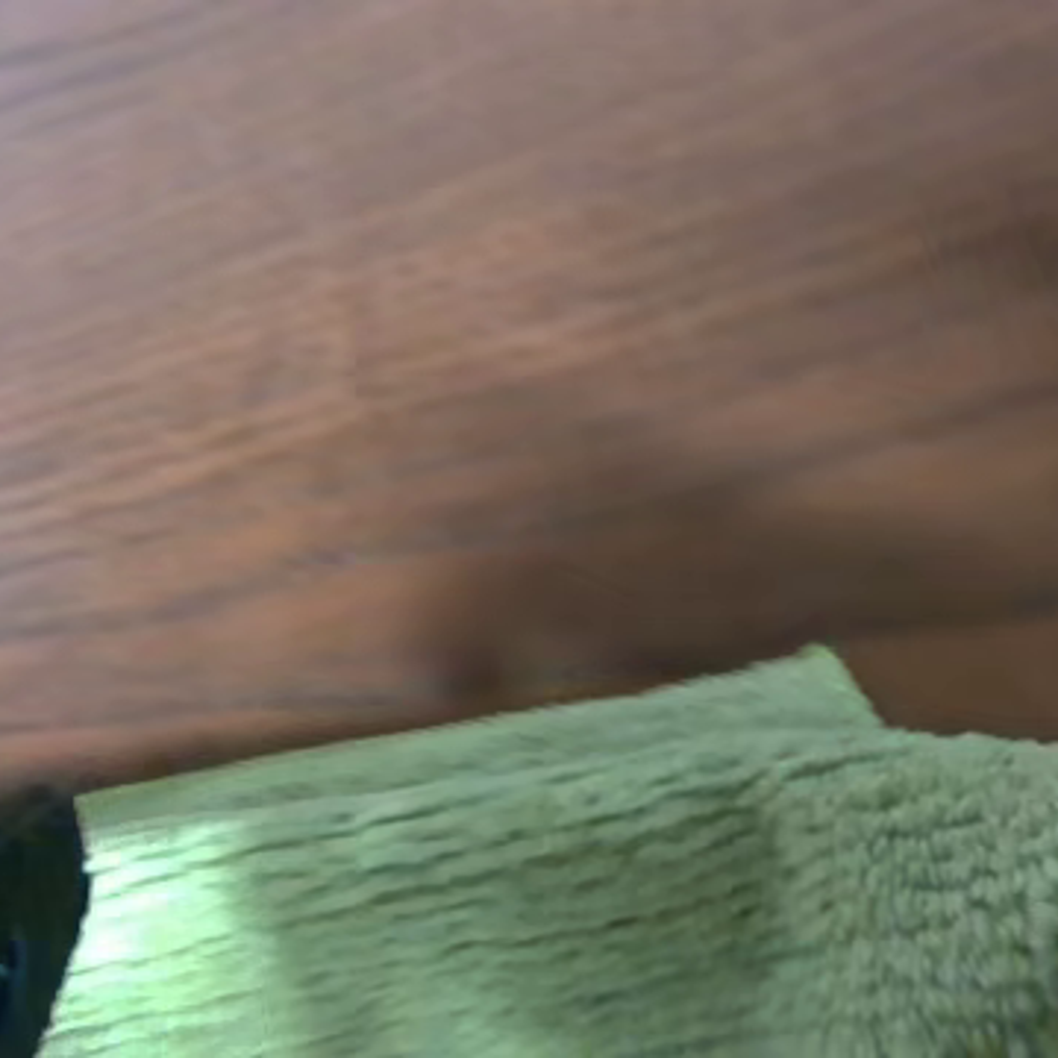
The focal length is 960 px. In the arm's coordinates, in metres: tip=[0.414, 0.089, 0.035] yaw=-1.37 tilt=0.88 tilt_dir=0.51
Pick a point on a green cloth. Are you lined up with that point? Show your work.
Green cloth: pixel (697, 868)
Where the gripper would land if lowered straight down: (624, 886)
Gap right in the image ≈ 0.010 m
Gap up in the image ≈ 0.002 m
Image right, in the arm's axes = (cos(yaw), sin(yaw)) = (cos(-1.37), sin(-1.37)) = (0.199, -0.980)
Image up, in the arm's axes = (-sin(yaw), cos(yaw)) = (0.980, 0.199)
Move = gap right · image right + gap up · image up = 0.010 · (0.199, -0.980) + 0.002 · (0.980, 0.199) = (0.004, -0.009) m
New position = tip + move = (0.414, 0.089) + (0.004, -0.009) = (0.418, 0.080) m
Length of the move = √(0.004² + (-0.009)²) = 0.010 m
Lined up (within 0.02 m)? 0.010 < 0.02, so yes
